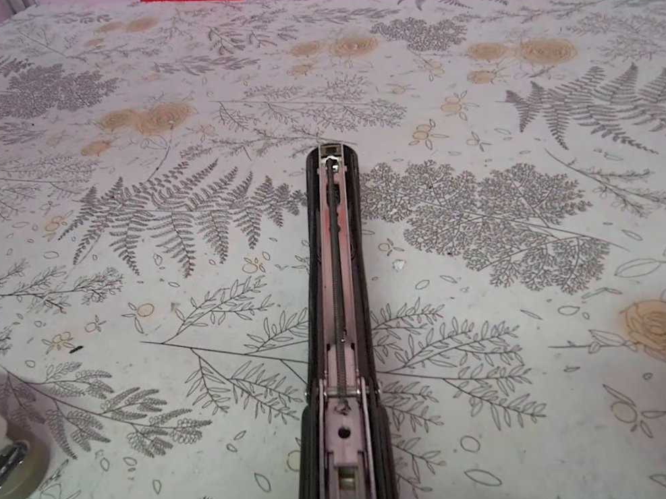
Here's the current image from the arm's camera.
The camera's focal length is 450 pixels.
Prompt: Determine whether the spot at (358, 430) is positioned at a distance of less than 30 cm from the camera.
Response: yes

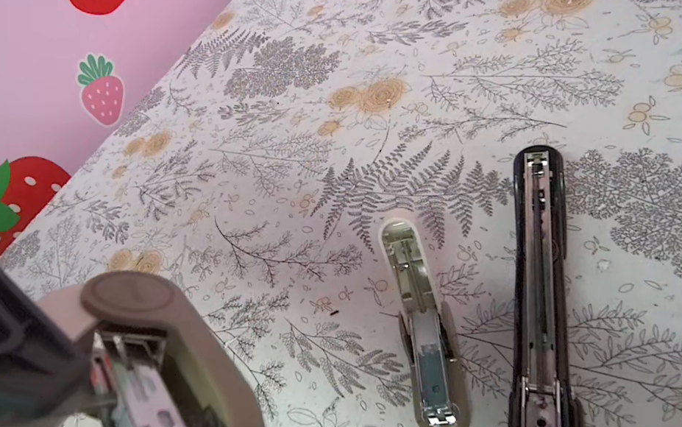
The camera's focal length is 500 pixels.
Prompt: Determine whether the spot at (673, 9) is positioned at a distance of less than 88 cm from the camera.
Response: yes

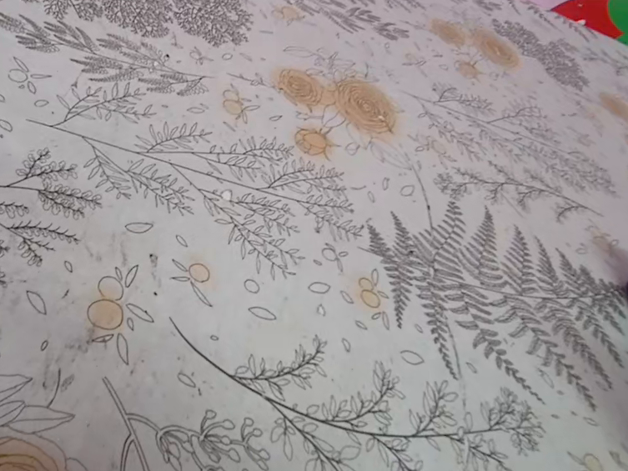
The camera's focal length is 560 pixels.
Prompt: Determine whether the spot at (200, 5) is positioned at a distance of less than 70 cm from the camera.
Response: yes

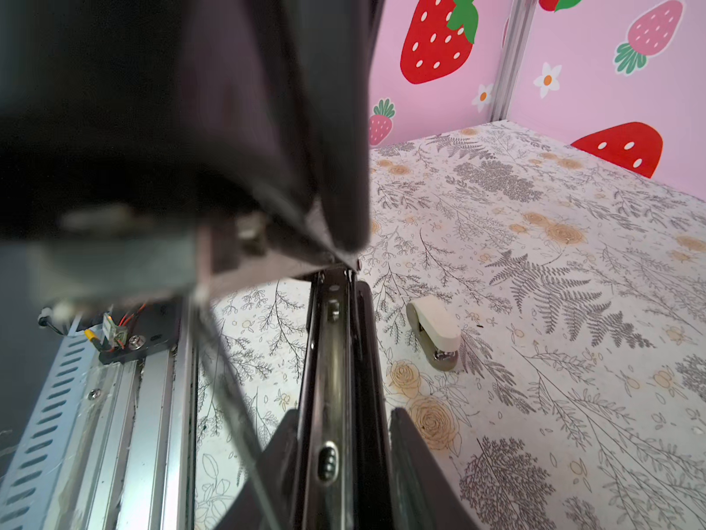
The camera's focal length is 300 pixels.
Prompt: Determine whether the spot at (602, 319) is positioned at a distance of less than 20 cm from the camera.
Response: no

